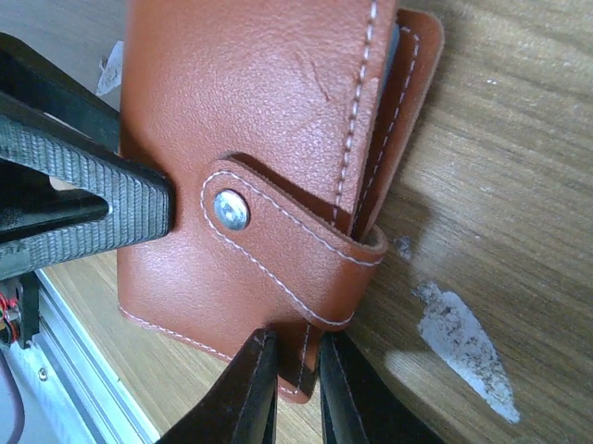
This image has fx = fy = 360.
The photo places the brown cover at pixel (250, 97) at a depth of 71 mm.
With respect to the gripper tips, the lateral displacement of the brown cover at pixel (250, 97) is 10 mm to the left.
